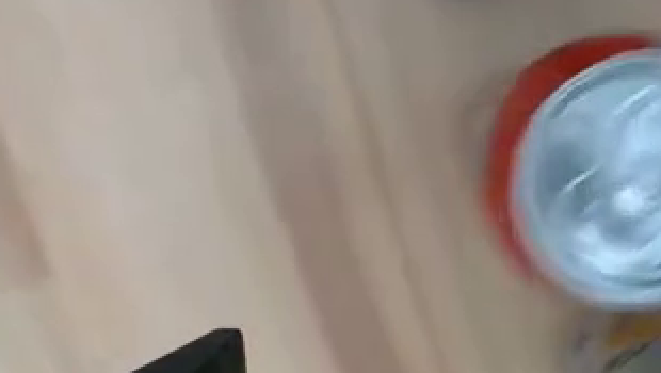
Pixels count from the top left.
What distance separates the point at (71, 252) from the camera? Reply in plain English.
The camera is separated from the point at (71, 252) by 33.6 cm.
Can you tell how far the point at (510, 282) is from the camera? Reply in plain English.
The point at (510, 282) appears at a camera distance of 26.8 cm.
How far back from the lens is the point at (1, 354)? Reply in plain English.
The photo places the point at (1, 354) at a depth of 34.6 cm.
